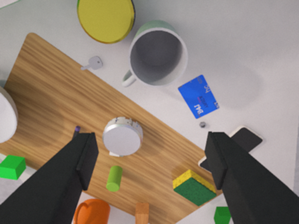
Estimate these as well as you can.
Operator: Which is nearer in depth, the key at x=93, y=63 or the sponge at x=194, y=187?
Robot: key
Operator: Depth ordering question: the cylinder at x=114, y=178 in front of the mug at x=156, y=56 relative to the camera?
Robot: no
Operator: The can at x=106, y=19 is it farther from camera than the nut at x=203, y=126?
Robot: no
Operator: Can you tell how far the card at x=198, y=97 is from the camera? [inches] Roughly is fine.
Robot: 15
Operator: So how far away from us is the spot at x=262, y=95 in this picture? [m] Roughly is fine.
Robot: 0.38
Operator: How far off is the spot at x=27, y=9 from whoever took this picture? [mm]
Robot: 314
